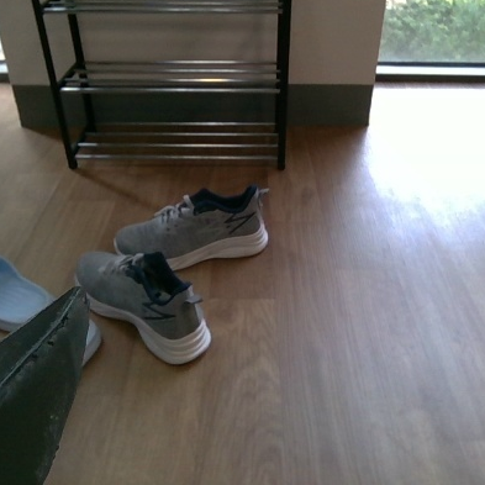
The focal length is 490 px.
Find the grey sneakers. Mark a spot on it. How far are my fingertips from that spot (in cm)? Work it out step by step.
Where the fingertips would meet: pixel (291, 305), depth ≈ 10.0 cm
Grey sneakers: pixel (195, 232), depth ≈ 79.1 cm
Forward = object depth - fingertip depth = 79.1 - 10.0 = 69.1 cm
Right of the fingertips ≈ -10.1 cm
Down from the fingertips ≈ 3.8 cm
Total distance = sqrt(forward^2 + right^2 + down^2) = sqrt(69.1^2 + (-10.1)^2 + 3.8^2) = 69.9 cm
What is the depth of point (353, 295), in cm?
79.8
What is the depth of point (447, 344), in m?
0.71
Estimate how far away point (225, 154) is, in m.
1.19
